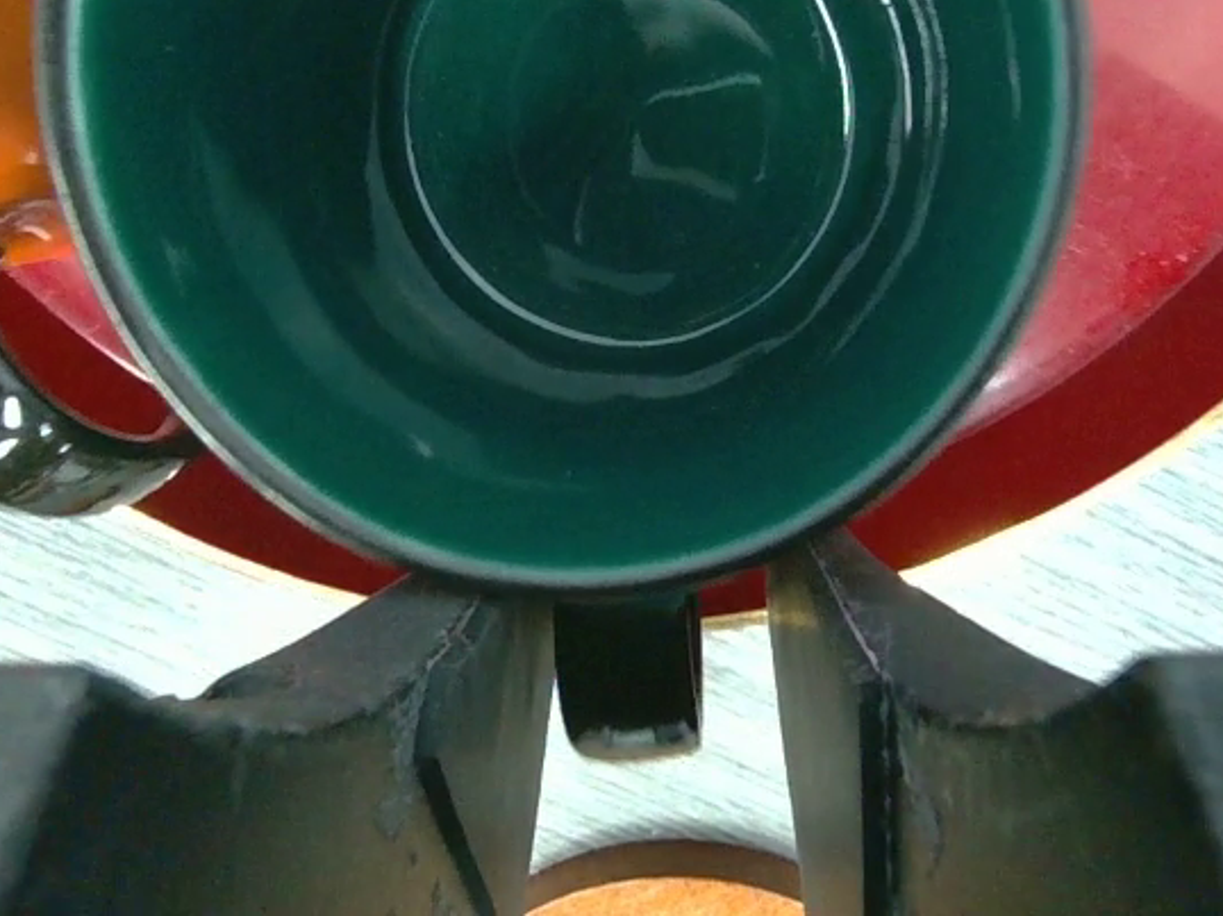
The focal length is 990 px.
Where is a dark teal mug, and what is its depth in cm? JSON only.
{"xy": [562, 119], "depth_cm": 14.3}
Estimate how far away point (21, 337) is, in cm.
16.4
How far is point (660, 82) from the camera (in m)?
0.143
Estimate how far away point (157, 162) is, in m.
0.096
